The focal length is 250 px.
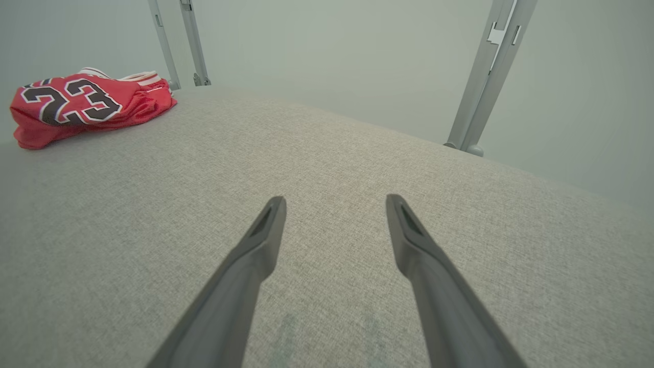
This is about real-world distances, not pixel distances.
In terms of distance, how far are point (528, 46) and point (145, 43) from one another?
111.4 centimetres

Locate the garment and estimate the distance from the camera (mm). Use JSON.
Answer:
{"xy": [77, 102], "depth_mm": 317}

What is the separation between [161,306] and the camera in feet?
0.523

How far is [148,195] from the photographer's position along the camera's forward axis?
0.240 metres

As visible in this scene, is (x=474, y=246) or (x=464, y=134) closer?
(x=474, y=246)

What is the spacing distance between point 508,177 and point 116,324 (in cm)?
38.5

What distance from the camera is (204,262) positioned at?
0.183 meters

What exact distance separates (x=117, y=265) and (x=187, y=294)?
6.7cm

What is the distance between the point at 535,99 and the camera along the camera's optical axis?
51.5cm

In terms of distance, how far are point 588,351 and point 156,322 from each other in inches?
10.26

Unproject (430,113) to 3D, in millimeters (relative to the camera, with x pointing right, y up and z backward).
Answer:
(270, 182, -643)

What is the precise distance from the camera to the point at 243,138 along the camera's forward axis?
329 mm

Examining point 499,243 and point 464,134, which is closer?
point 499,243

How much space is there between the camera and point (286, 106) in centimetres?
45.2

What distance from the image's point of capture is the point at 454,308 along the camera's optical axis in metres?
0.061

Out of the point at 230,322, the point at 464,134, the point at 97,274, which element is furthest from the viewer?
the point at 464,134

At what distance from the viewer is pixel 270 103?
18.15 inches

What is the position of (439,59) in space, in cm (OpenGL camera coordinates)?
(26.3, 28.9, -57.4)
